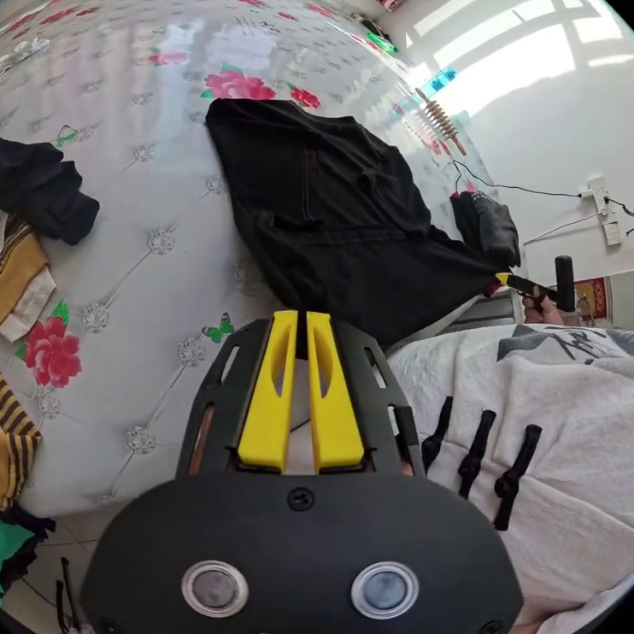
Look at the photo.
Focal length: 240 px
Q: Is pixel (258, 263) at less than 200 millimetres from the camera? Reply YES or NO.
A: NO
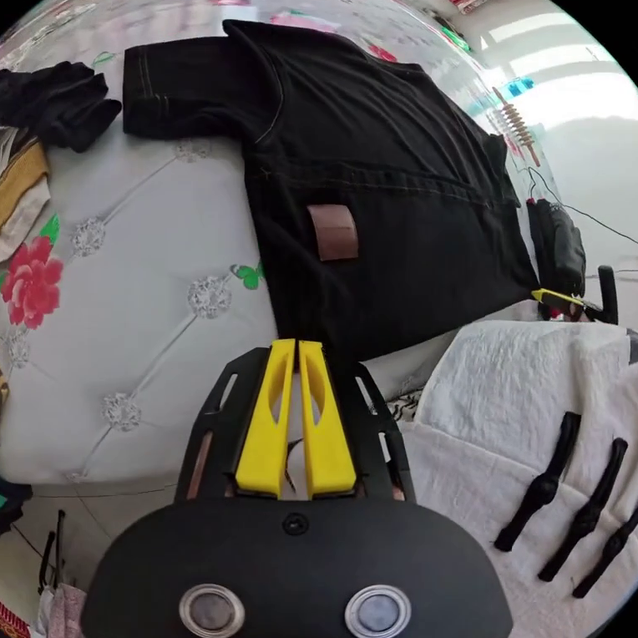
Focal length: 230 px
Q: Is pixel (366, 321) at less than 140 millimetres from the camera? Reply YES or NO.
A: NO
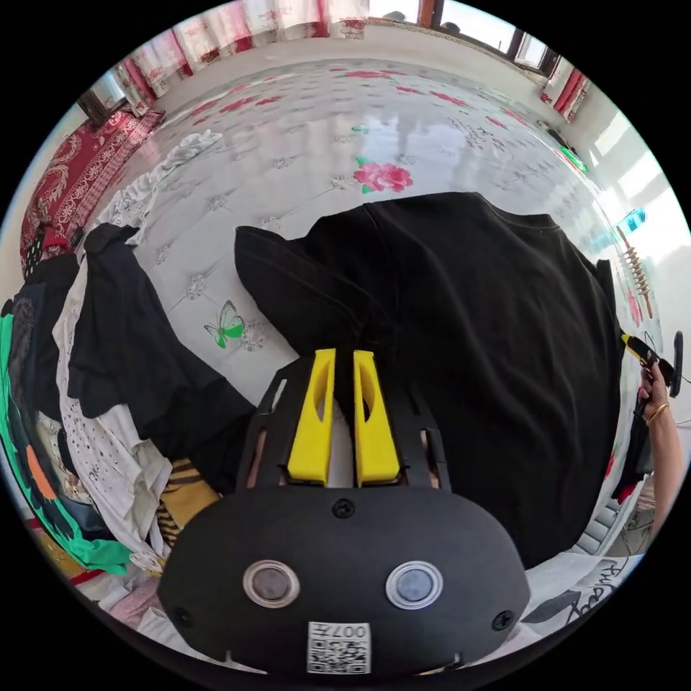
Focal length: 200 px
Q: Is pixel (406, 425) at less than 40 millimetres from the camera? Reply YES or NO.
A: NO
